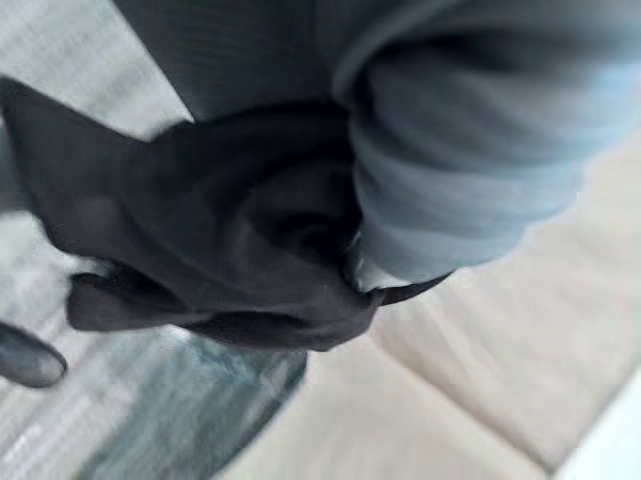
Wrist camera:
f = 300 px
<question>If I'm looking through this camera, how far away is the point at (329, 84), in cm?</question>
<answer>Somewhere near 9.3 cm.</answer>
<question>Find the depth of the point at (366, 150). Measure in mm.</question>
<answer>I'd say 74 mm.</answer>
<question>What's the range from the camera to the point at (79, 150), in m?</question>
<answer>0.133 m from the camera.</answer>
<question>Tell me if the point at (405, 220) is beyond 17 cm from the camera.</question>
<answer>nope</answer>
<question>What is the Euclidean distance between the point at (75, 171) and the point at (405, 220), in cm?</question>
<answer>Around 14.7 cm, point to point.</answer>
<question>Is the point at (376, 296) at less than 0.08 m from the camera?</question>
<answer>nope</answer>
